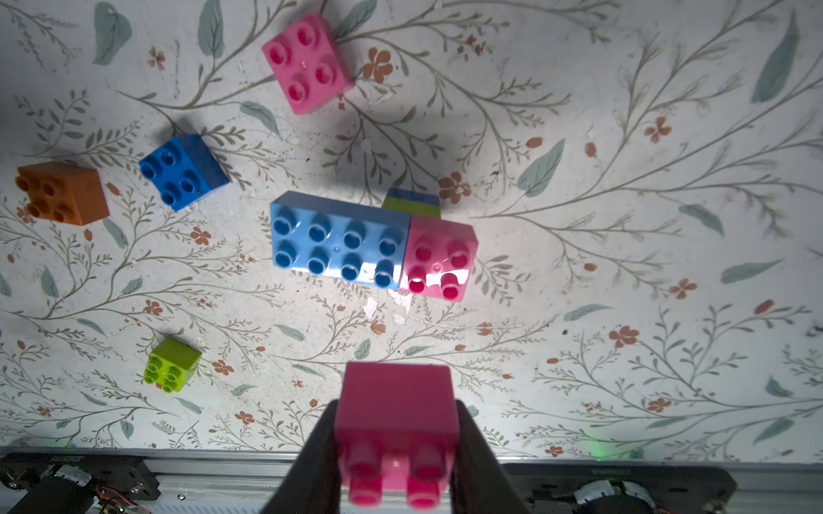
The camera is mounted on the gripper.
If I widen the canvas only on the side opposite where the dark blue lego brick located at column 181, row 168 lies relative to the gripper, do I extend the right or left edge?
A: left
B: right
B
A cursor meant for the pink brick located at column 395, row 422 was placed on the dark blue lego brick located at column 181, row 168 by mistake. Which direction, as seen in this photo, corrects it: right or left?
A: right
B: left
A
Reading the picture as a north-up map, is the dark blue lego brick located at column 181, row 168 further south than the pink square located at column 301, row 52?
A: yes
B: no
A
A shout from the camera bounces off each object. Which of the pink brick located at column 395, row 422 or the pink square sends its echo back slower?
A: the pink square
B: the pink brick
A
